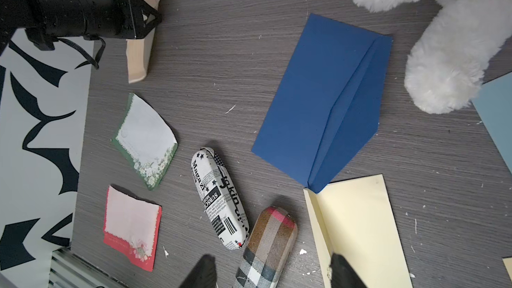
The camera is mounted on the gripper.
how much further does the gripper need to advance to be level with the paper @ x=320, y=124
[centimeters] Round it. 24 centimeters from the fingertips.
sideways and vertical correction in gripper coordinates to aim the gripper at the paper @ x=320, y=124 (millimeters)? Move 60 millimeters right and 52 millimeters down.
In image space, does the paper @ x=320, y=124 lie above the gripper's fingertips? Yes.
